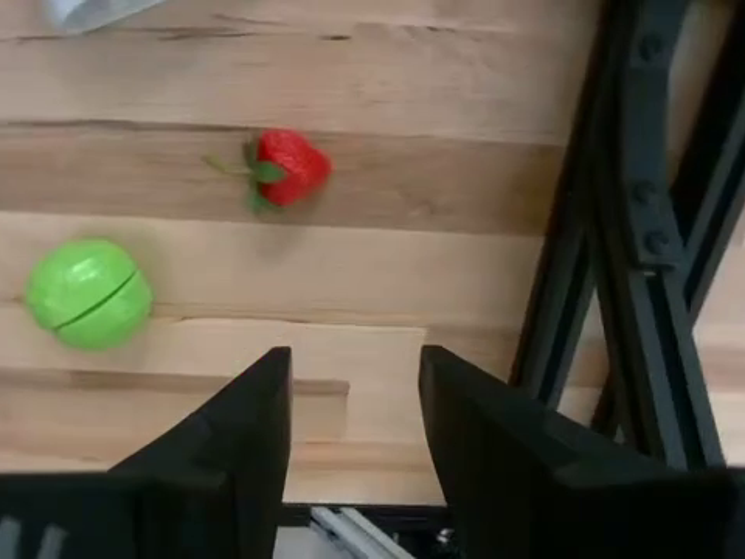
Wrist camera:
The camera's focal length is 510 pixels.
the location of the green ball at x=89, y=292 relative to the dark frame rail at x=616, y=233, in camera left/right, up/down, forward/back: 20.9 cm to the left, 2.3 cm down and 2.4 cm forward
In the image, the sideways direction toward the red strawberry at x=284, y=165 for the gripper is left.
The answer for where the green ball is vertically in the image relative to the red strawberry at x=284, y=165 is down.
